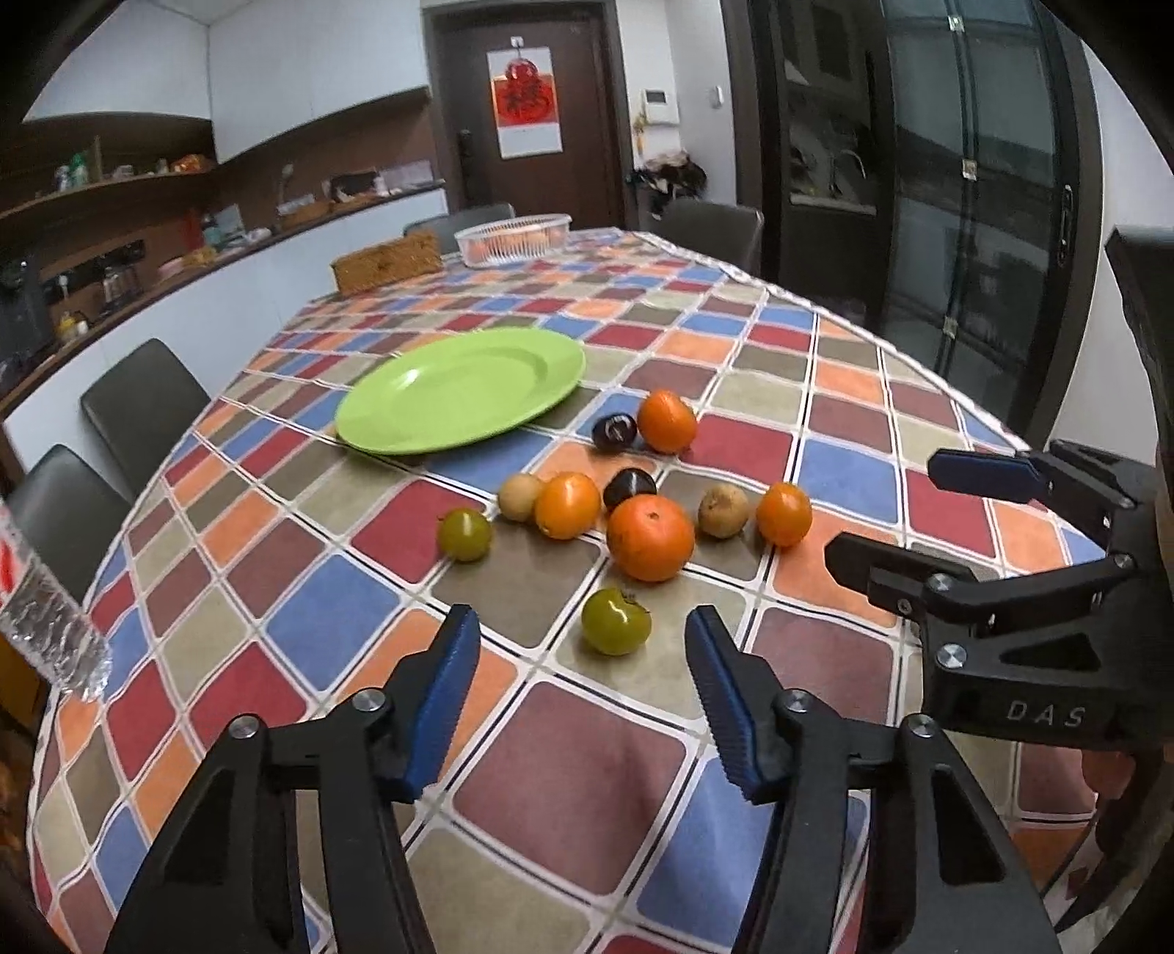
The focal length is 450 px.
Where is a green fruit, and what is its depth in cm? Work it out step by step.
Position in the image: (617, 624)
Edge pixels: (587, 599), (640, 646)
Apparent span = sqrt((640 - 587)^2 + (646 - 599)^2) = 71 px
Real span: about 2.9 cm
Distance from the camera = focal length * real span / apparent span = 450 * 2.9 / 71 = 18.4 cm
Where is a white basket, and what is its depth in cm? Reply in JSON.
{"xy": [532, 236], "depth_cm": 83.0}
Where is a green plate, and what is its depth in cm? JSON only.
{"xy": [462, 389], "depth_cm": 38.1}
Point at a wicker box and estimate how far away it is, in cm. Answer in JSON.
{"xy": [409, 256], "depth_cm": 86.5}
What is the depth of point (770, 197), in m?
1.570
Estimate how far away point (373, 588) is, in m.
0.224
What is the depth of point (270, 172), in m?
1.362
